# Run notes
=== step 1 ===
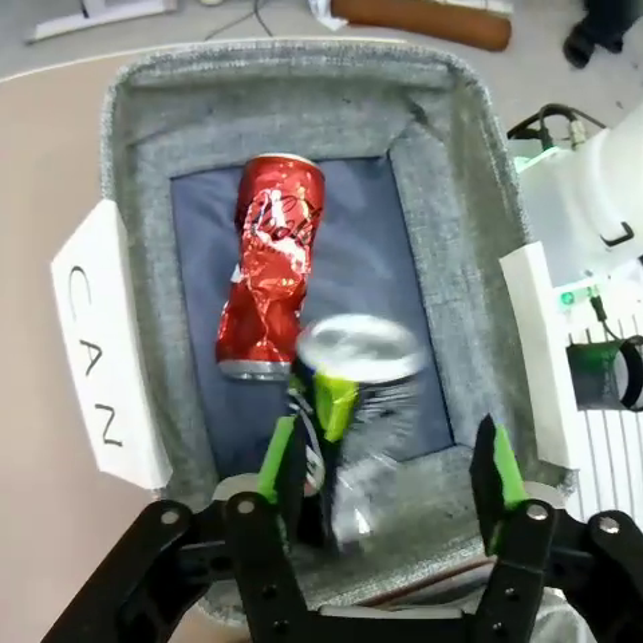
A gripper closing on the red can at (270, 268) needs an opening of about 4.1 cm.
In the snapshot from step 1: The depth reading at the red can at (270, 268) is 26.4 cm.
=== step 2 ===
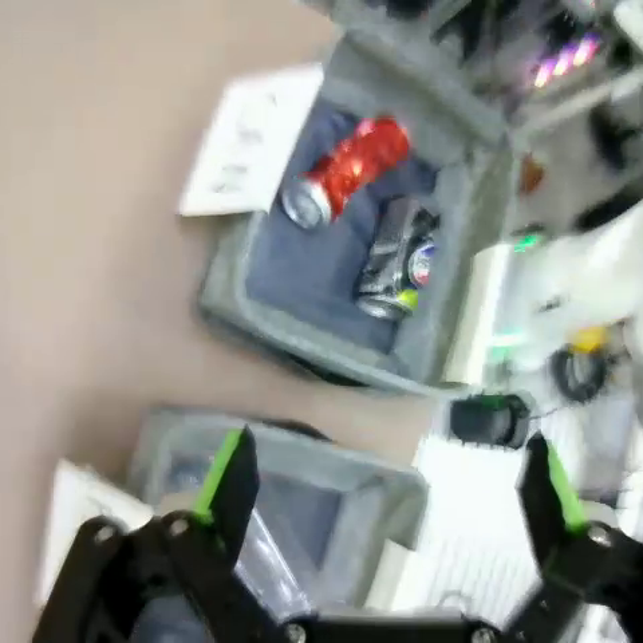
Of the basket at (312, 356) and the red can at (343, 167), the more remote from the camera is the red can.
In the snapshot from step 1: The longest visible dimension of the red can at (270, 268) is 12.9 cm.
